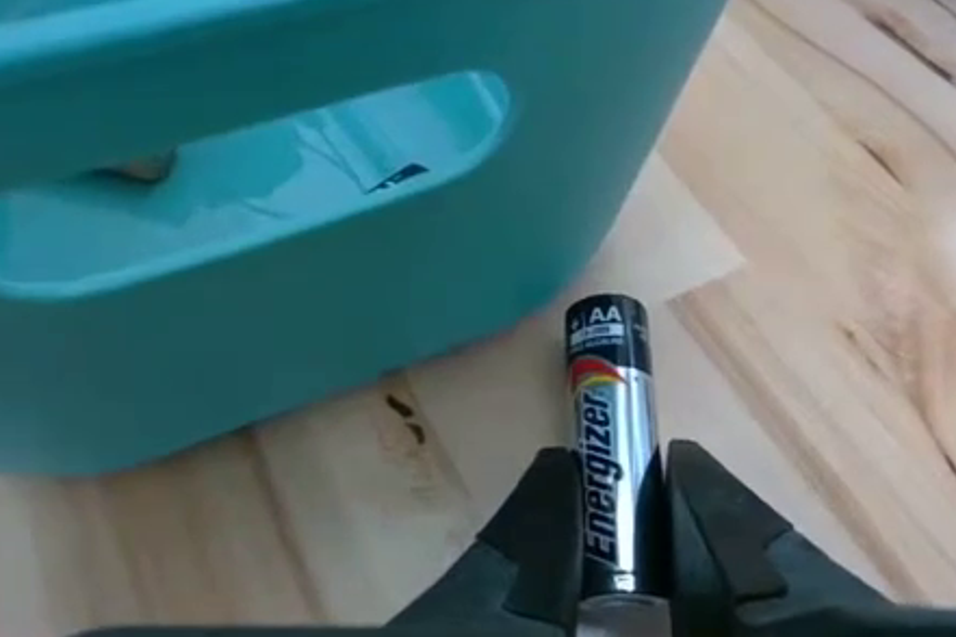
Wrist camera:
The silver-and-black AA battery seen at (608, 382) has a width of 12 mm.
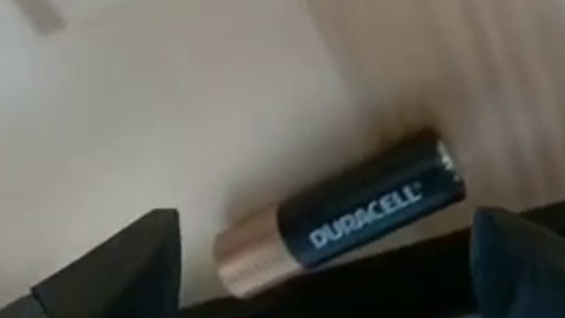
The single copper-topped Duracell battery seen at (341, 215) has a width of 14 mm.
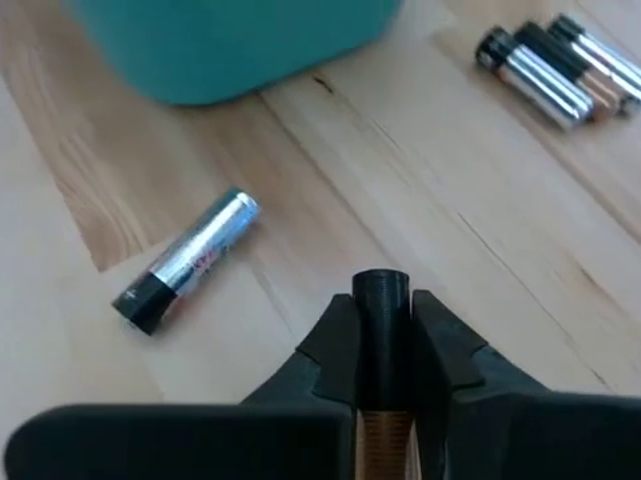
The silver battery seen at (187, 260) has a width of 13 mm.
